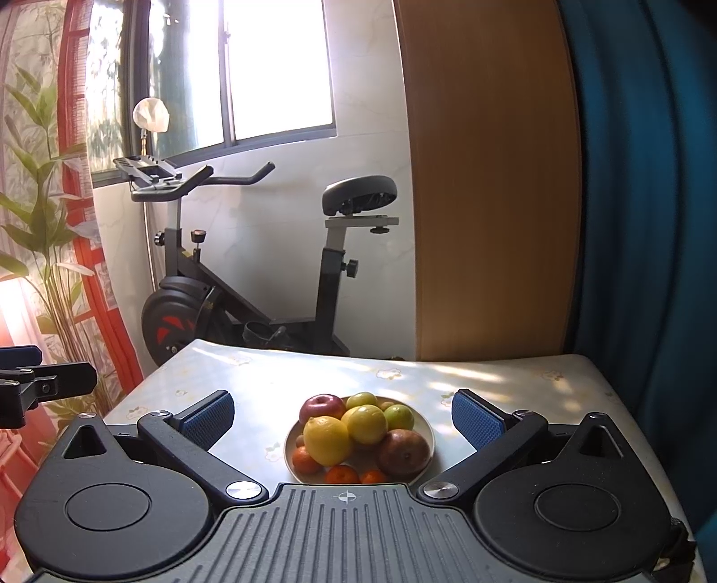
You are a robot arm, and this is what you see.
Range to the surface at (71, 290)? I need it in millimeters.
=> 683 mm
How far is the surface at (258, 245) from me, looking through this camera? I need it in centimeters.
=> 128.9 cm
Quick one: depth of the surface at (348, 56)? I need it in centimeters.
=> 91.5 cm
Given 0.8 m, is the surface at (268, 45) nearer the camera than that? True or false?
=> false
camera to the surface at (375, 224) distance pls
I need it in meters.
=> 0.875 m
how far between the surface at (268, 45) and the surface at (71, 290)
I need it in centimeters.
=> 118.8 cm
